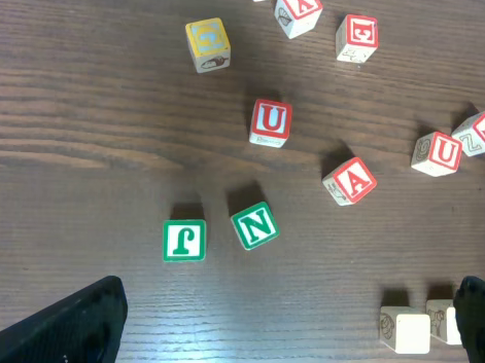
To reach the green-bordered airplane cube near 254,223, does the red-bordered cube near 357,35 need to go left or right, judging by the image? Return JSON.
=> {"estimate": "left"}
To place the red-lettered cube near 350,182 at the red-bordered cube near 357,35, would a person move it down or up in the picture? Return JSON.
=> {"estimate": "up"}
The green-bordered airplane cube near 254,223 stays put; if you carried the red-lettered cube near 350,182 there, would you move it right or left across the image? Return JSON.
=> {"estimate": "left"}
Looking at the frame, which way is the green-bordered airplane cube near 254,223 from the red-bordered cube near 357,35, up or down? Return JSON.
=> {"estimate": "down"}
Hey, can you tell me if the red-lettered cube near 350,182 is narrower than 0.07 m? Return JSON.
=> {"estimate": true}
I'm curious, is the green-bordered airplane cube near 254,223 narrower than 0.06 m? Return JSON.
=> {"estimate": true}
